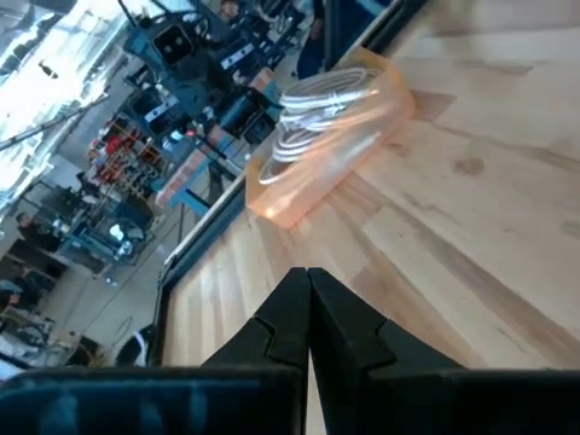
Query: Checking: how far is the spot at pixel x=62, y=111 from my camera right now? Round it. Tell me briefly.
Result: Along the camera's viewing axis, the spot at pixel x=62, y=111 is 4.61 metres out.
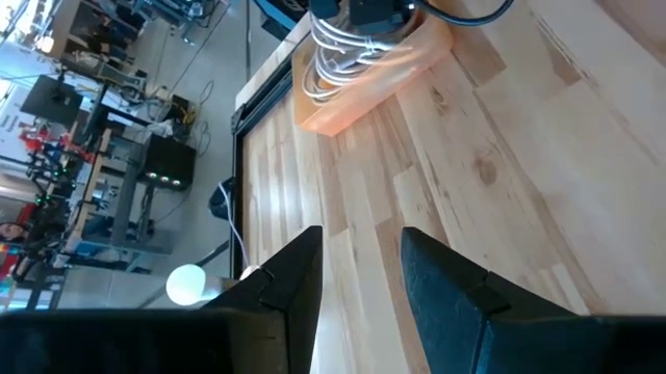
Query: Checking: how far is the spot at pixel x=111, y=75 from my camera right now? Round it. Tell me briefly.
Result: Along the camera's viewing axis, the spot at pixel x=111, y=75 is 4.35 metres out.
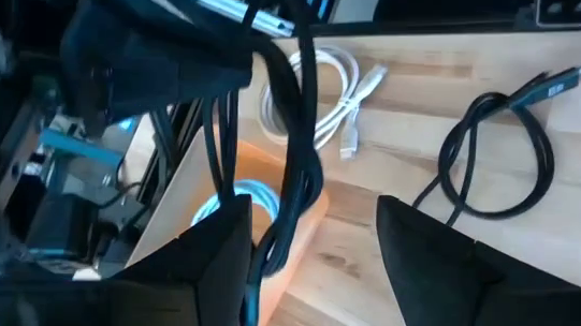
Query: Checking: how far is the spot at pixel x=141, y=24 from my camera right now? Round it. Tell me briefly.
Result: Along the camera's viewing axis, the spot at pixel x=141, y=24 is 0.16 metres out.
